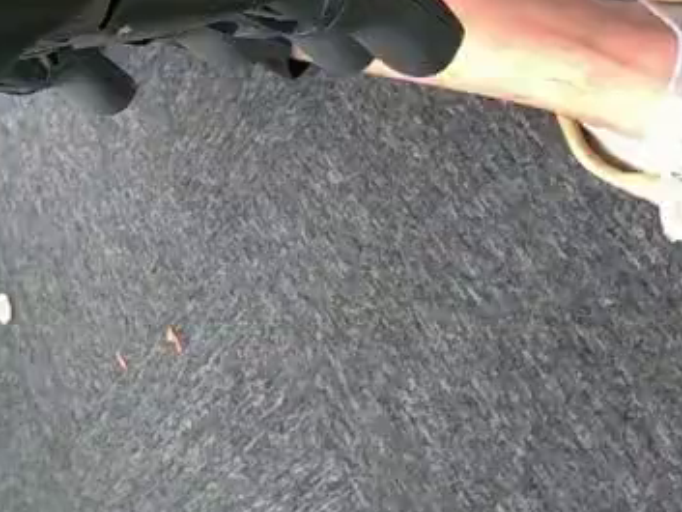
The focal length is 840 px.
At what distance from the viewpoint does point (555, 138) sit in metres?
0.545

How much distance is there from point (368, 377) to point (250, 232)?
0.174 m

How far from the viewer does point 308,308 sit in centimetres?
67.9

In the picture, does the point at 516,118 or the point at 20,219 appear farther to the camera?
the point at 20,219

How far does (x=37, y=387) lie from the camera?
38.01 inches

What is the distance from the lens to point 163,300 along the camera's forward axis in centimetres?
80.7

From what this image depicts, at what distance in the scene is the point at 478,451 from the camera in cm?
57.4

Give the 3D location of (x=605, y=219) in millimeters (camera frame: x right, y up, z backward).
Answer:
(153, 21, -523)

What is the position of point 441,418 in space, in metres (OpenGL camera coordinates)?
(0.067, -0.112, -0.594)

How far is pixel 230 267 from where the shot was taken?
2.433ft

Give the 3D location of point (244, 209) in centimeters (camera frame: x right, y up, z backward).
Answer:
(-8.6, 4.0, -73.0)

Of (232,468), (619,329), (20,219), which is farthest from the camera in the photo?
(20,219)

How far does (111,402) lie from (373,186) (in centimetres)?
40.3

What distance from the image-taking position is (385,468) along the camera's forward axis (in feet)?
2.050

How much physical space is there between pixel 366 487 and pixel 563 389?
7.00 inches

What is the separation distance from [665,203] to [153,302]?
55.0cm

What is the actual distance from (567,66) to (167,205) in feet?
1.730

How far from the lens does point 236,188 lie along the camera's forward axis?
0.739 metres

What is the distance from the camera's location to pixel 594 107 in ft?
1.161

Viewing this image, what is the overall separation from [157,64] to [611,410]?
535 mm

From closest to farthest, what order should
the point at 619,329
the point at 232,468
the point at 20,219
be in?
the point at 619,329 < the point at 232,468 < the point at 20,219

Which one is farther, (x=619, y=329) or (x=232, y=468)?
(x=232, y=468)
